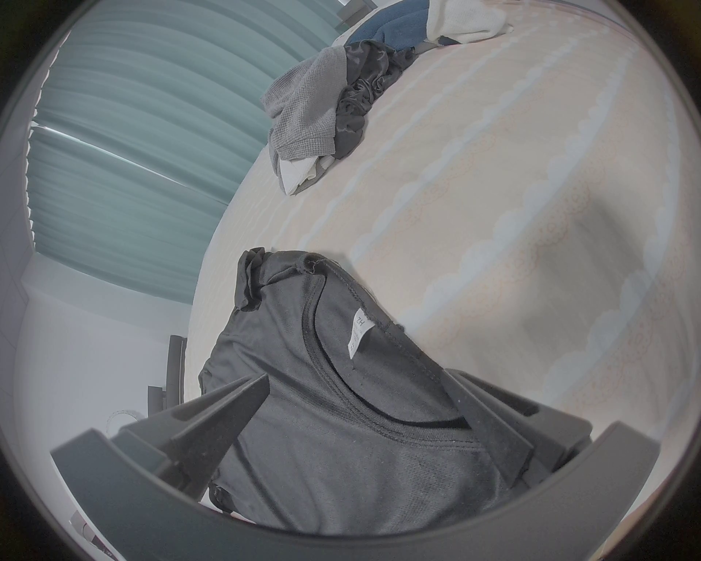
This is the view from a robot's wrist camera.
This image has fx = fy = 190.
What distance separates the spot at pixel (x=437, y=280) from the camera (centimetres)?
10.9 centimetres

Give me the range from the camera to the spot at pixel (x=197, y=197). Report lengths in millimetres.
1199 millimetres

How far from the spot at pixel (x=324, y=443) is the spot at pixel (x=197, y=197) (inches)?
71.5 inches

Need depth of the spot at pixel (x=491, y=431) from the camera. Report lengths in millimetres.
48 millimetres

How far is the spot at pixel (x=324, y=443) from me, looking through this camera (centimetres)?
12.4 centimetres

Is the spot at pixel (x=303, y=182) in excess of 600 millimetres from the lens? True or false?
false

